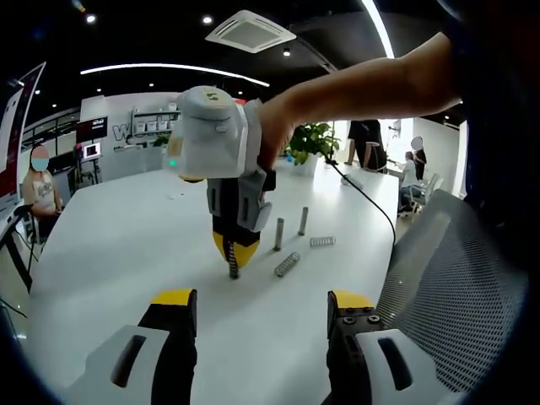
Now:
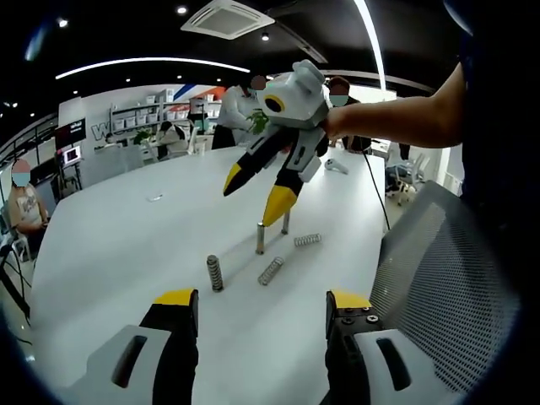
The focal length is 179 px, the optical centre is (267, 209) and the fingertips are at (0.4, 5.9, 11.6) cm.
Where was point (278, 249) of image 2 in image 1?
[294, 247]
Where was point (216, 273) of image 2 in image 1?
[234, 261]
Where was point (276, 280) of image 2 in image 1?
[291, 275]
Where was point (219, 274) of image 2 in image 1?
[236, 263]
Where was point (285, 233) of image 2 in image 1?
[301, 234]
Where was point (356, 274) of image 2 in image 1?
[367, 275]
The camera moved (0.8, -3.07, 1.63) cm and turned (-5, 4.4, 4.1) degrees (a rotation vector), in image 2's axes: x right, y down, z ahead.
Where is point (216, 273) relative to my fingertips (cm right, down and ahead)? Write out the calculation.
Same point in image 1: (234, 261)
Lens distortion: too large to triangulate
Depth ≈ 20.7 cm
Right of the camera ≈ -6.3 cm
Down from the camera ≈ 8.0 cm
From the fingertips = (right, down, depth) - fingertips = (-6.3, 8.0, 20.7) - (0.4, 5.9, 11.6) = (-6.7, 2.1, 9.1) cm
Between the fingers? no
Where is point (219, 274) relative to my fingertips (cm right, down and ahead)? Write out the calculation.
Same point in image 1: (236, 263)
Lens distortion: too large to triangulate
Depth ≈ 21.4 cm
Right of the camera ≈ -6.1 cm
Down from the camera ≈ 8.4 cm
From the fingertips = (right, down, depth) - fingertips = (-6.1, 8.4, 21.4) - (0.4, 5.9, 11.6) = (-6.5, 2.5, 9.8) cm
Between the fingers? no
